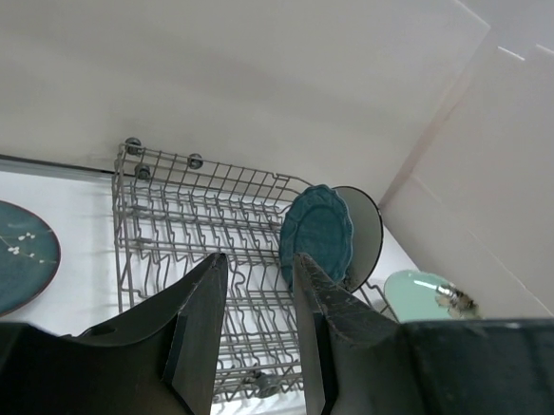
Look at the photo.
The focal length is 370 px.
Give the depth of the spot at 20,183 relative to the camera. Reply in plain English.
In this image, the depth of the spot at 20,183 is roughly 59.7 cm.
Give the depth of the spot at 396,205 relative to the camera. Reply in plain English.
In this image, the depth of the spot at 396,205 is roughly 110.6 cm.
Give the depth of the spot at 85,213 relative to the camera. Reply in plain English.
In this image, the depth of the spot at 85,213 is roughly 61.1 cm.
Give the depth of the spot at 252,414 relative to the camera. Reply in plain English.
In this image, the depth of the spot at 252,414 is roughly 47.8 cm.
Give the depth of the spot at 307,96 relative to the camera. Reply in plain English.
In this image, the depth of the spot at 307,96 is roughly 78.3 cm.
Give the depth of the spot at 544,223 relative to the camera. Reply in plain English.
In this image, the depth of the spot at 544,223 is roughly 76.9 cm.
